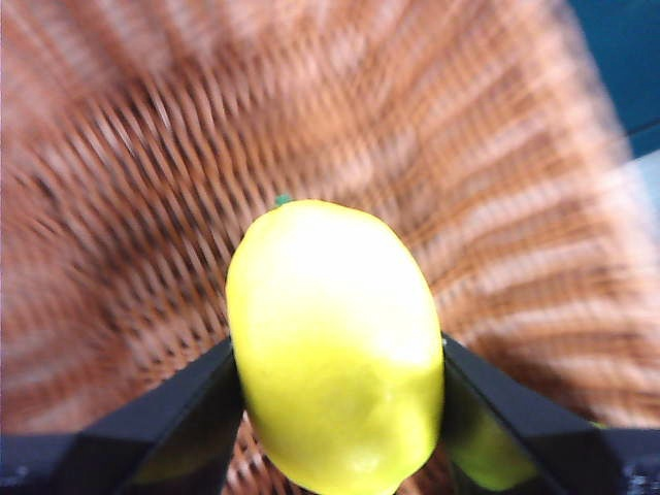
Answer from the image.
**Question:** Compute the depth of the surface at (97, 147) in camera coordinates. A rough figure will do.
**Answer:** About 7 inches.

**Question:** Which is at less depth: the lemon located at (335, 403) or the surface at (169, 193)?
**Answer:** The lemon located at (335, 403).

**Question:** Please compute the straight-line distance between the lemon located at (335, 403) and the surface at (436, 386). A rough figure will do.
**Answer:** About 1 inch.

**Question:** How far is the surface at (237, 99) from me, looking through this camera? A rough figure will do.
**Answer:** About 7 inches.

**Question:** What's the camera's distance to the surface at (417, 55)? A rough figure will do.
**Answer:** About 7 inches.

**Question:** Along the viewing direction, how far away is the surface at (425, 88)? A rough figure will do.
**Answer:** About 7 inches.

